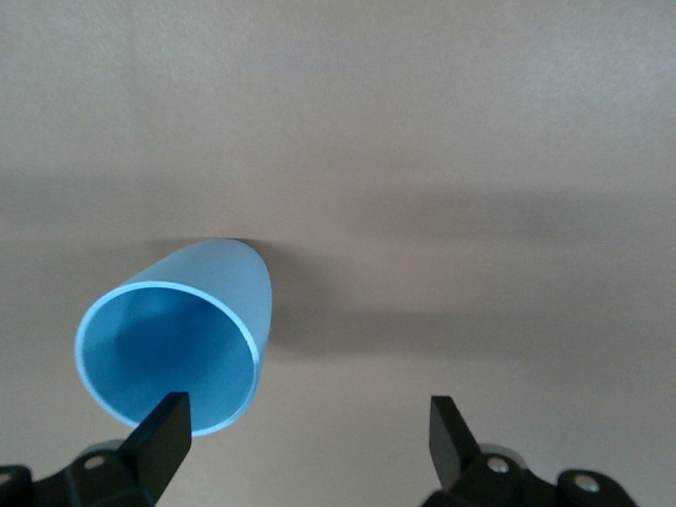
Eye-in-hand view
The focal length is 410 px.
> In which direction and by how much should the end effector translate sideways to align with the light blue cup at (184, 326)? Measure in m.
Something like 0.08 m left.
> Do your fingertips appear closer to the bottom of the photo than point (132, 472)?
No.
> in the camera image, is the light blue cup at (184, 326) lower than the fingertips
No.
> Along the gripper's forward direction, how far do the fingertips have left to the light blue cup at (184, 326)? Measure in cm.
9 cm ahead.
